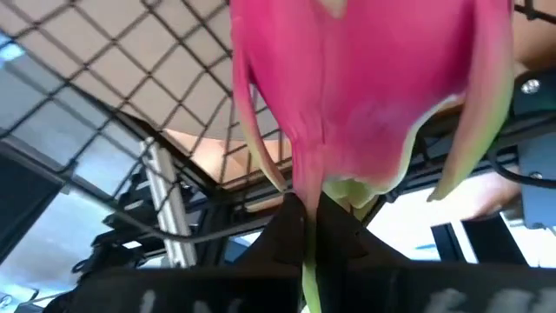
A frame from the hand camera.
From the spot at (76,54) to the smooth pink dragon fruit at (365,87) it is 26 centimeters.
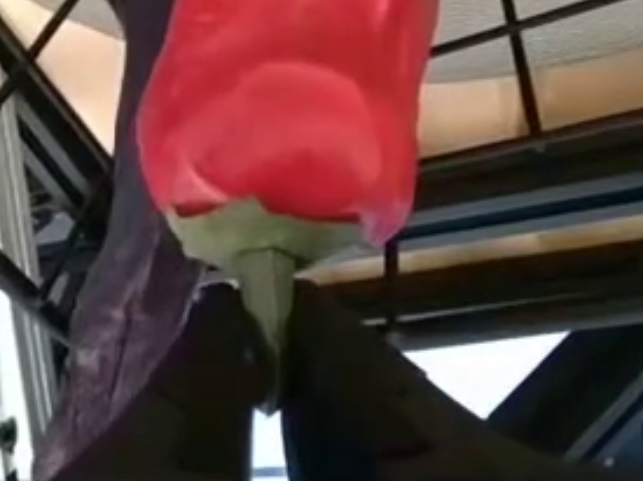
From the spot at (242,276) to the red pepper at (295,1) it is 4 centimeters.
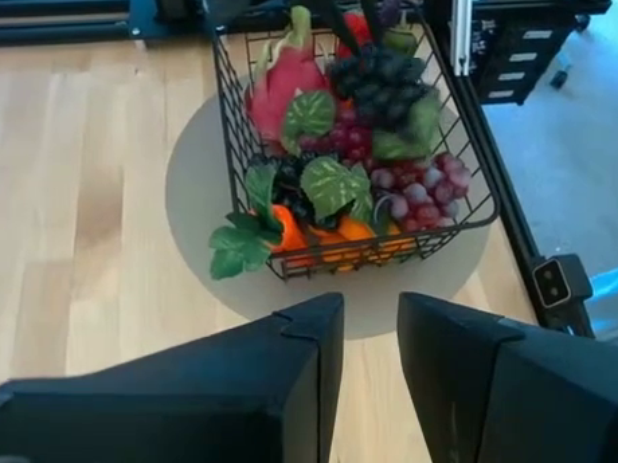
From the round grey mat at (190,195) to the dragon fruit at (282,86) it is 16 centimeters.
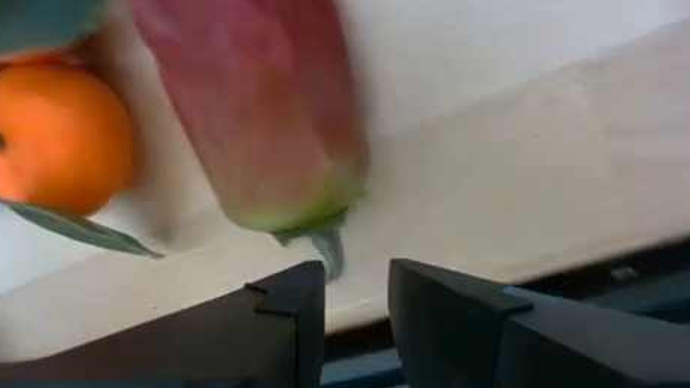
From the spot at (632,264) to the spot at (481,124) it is 5 centimeters.
